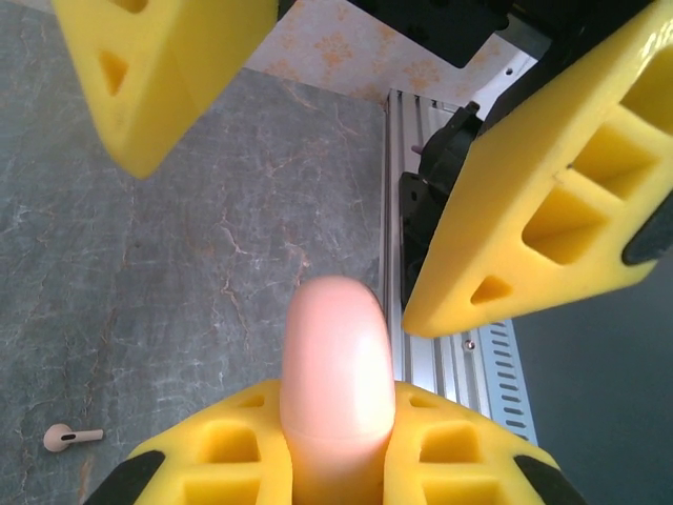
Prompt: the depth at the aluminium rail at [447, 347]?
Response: 38 centimetres

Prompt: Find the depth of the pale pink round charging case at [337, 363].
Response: 7 centimetres

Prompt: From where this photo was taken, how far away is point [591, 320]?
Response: 45 centimetres

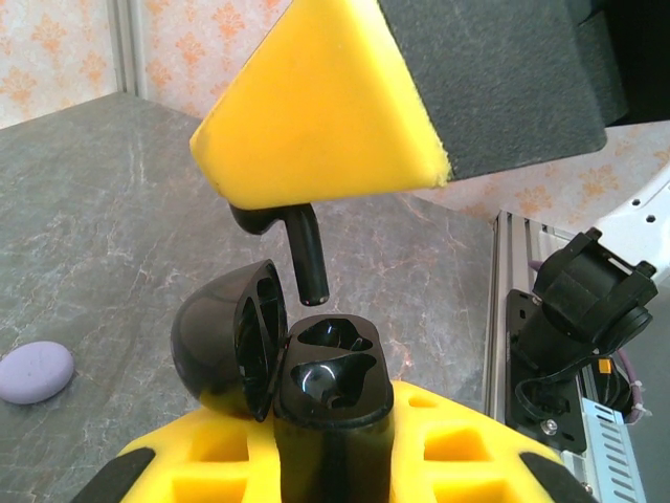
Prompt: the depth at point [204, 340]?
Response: 6 centimetres

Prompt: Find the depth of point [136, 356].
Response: 35 centimetres

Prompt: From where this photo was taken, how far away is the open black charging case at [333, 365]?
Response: 8 centimetres

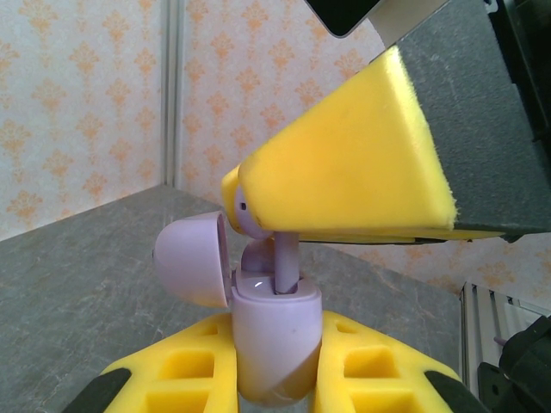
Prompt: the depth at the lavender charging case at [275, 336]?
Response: 7 centimetres

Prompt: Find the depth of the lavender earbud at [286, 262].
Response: 7 centimetres

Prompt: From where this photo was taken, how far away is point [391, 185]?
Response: 6 centimetres

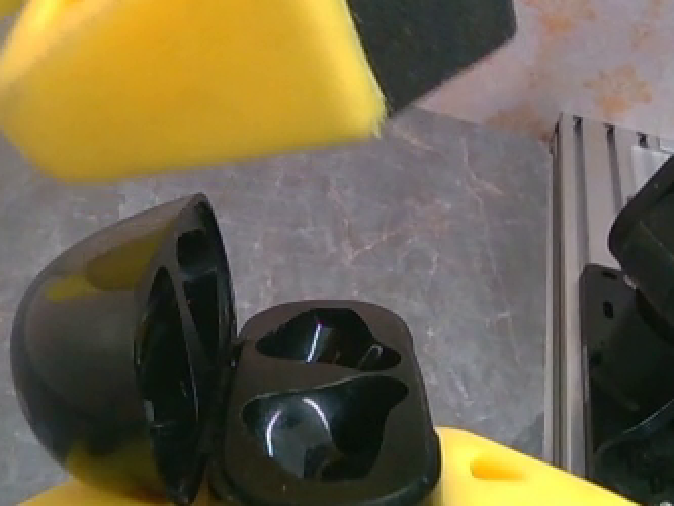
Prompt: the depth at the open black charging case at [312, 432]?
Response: 8 centimetres

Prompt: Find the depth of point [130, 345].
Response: 6 centimetres

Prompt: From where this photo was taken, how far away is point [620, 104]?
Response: 71 centimetres

